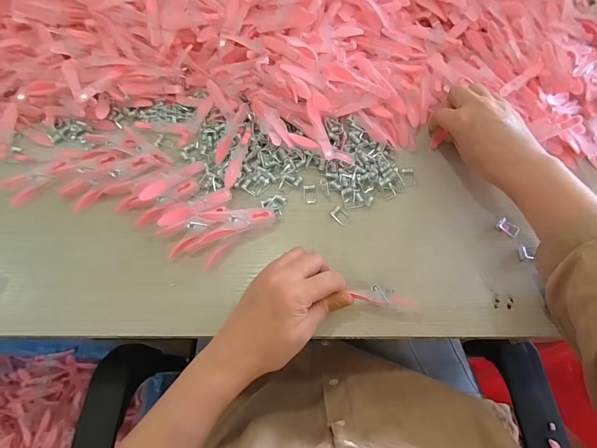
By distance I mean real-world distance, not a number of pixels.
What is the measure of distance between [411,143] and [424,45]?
0.16 m

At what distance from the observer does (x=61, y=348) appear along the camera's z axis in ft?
2.33

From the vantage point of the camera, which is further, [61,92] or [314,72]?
[61,92]

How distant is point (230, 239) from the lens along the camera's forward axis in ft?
1.25

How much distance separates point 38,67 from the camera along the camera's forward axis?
1.642 ft

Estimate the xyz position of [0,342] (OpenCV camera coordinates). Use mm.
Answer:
(-574, 231, 751)

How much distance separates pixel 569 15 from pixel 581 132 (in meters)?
0.22

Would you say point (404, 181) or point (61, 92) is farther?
point (61, 92)

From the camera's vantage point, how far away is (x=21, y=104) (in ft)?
1.63

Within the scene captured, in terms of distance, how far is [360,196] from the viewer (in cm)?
38.7

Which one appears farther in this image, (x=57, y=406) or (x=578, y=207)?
(x=57, y=406)

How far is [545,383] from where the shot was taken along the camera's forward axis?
1.232ft

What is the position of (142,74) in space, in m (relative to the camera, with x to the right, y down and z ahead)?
(-0.197, -0.192, 0.474)

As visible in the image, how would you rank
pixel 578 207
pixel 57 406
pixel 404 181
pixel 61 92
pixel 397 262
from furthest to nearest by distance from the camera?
1. pixel 57 406
2. pixel 61 92
3. pixel 404 181
4. pixel 397 262
5. pixel 578 207

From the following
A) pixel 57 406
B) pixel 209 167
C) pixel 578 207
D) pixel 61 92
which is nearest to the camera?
pixel 578 207

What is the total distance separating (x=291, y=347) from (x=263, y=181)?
0.20 meters

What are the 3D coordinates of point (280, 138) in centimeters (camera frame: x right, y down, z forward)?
(-1.9, -9.7, 40.2)

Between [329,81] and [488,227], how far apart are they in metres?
0.25

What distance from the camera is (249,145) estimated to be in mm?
431

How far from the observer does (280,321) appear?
0.29 meters

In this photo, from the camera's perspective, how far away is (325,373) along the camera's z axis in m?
0.40

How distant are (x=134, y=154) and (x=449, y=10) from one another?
0.46m

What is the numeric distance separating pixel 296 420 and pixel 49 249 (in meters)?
0.34
